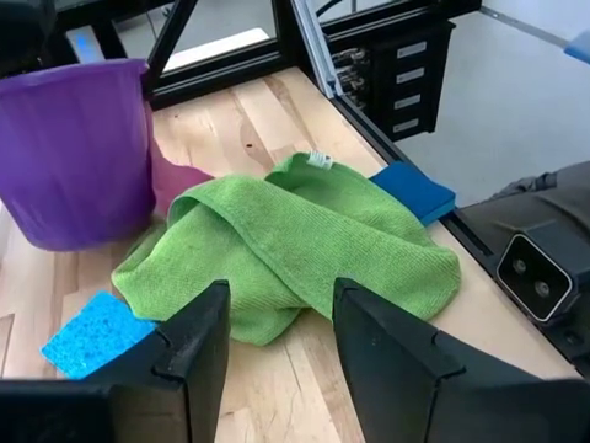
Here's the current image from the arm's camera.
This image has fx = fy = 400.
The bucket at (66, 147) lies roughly 221 millimeters from the fingertips.
